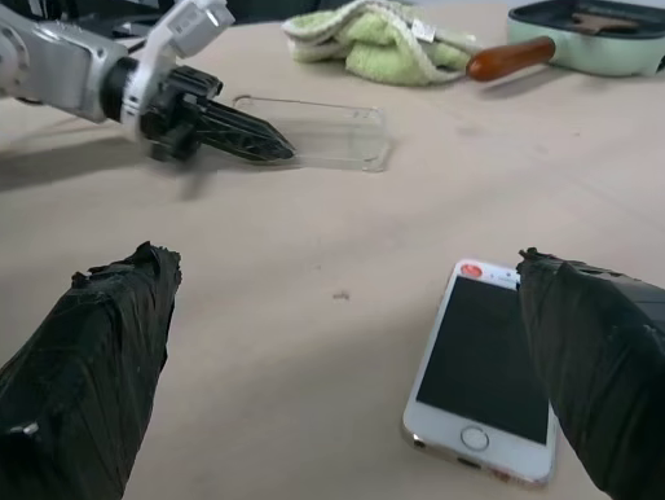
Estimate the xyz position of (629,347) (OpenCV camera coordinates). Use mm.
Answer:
(38, 13, 69)

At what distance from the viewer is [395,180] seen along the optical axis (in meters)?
0.35

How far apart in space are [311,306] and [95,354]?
19.1 cm

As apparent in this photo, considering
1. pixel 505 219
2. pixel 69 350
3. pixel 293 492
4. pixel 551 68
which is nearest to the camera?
pixel 69 350

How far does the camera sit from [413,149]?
0.39m

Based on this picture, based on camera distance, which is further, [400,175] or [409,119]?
[409,119]

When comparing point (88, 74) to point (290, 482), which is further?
point (88, 74)

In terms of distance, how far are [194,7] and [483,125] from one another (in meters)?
0.25

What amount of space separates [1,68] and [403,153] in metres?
0.28

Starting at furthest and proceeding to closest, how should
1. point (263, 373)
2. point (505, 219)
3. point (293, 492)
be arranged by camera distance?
point (505, 219) → point (263, 373) → point (293, 492)

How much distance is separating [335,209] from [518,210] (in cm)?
11.1

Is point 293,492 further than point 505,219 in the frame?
No

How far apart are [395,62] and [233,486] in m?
0.40

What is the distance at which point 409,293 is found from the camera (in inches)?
10.28

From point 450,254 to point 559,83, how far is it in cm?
32.4

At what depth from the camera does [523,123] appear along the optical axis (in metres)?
0.43

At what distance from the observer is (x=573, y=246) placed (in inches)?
11.41

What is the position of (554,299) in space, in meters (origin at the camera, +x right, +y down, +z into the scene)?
(0.037, 0.008, 0.089)

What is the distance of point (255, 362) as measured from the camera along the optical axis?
0.23m

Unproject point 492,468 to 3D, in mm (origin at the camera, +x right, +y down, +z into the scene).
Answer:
(56, 77, 187)

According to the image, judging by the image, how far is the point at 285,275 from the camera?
27.1 centimetres

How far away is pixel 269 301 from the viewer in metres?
0.26

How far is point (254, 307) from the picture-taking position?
0.25m
